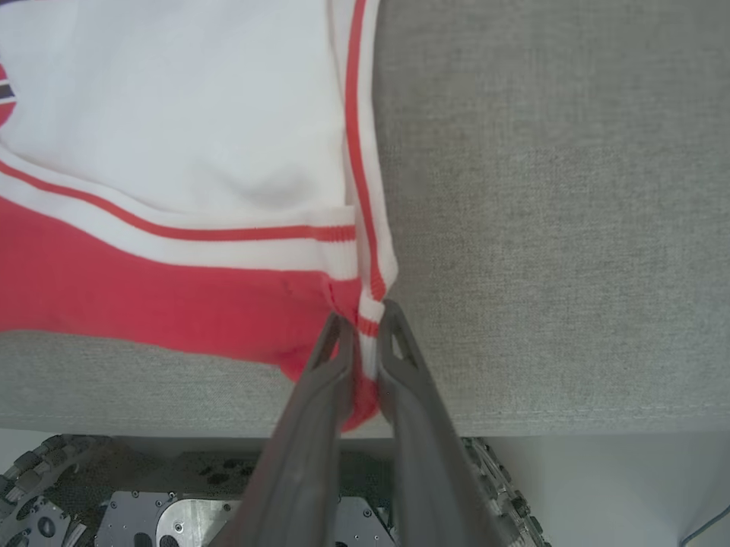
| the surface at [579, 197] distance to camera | 4.9 inches. |
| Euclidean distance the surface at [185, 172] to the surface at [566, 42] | 5.4 inches. |
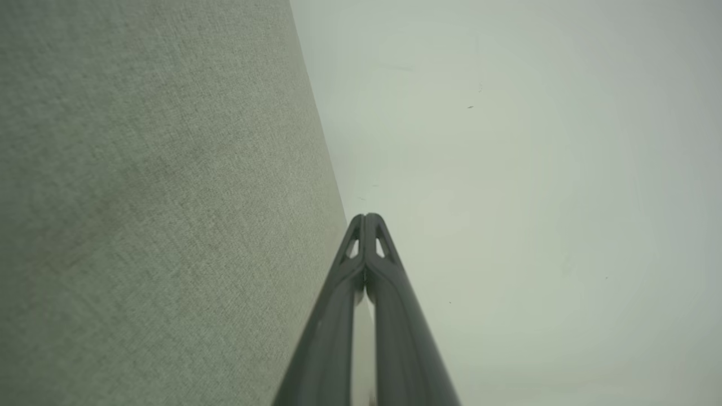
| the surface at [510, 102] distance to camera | 17.9 inches. |
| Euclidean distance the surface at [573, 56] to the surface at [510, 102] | 4.1 inches. |
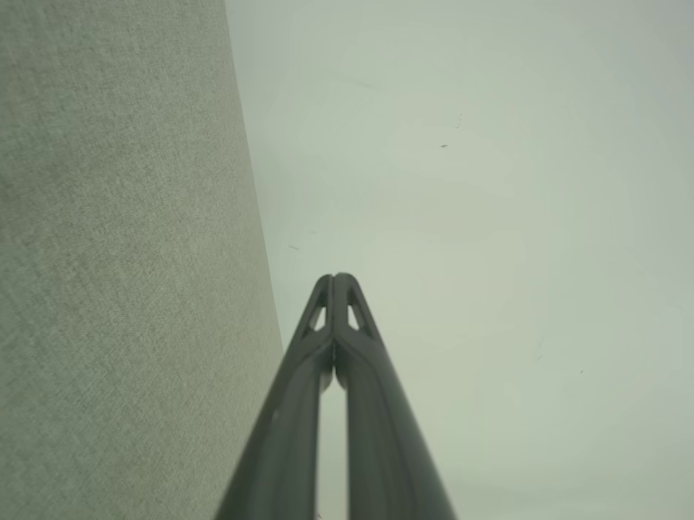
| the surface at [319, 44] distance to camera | 16.8 inches. |
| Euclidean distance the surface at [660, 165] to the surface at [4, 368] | 25.1 inches. |
